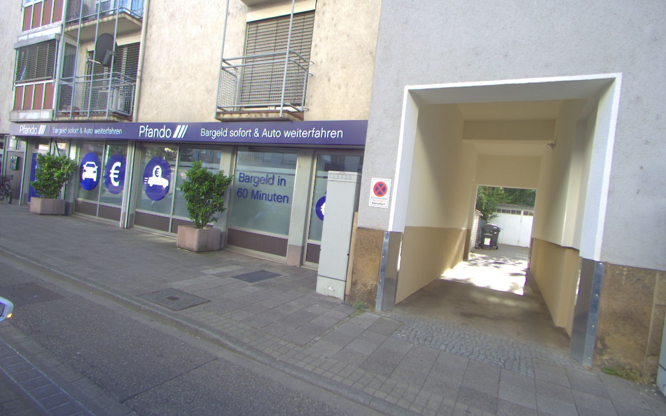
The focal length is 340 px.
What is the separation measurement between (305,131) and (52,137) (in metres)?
9.68

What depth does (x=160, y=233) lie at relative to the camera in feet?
30.5

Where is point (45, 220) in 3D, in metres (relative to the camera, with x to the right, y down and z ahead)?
(-8.50, 0.08, 10.07)

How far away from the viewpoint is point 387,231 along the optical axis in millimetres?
4877

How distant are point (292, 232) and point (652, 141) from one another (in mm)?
5717

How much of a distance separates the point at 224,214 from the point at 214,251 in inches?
35.9

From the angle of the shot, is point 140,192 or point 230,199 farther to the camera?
point 140,192

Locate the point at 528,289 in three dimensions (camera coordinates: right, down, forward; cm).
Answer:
(475, 170, 838)

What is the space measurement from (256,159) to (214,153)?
98.1 inches

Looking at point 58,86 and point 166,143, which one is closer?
point 166,143

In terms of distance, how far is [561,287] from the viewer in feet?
18.0

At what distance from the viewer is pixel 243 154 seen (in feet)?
27.9

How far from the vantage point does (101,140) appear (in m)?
10.3

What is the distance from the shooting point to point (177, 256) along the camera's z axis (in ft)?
23.4

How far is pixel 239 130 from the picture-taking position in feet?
24.5

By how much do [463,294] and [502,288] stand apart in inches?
74.3

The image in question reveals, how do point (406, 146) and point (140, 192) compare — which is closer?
point (406, 146)

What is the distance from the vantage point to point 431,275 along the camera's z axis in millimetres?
7698

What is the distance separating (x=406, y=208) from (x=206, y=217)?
483 centimetres

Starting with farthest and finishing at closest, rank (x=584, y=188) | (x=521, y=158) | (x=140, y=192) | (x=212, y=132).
(x=521, y=158) > (x=140, y=192) > (x=212, y=132) > (x=584, y=188)

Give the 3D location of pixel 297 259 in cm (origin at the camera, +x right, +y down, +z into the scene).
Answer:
(-79, 86, 723)

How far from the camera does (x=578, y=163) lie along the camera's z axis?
520cm

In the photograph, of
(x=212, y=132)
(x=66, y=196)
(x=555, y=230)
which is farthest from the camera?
(x=66, y=196)
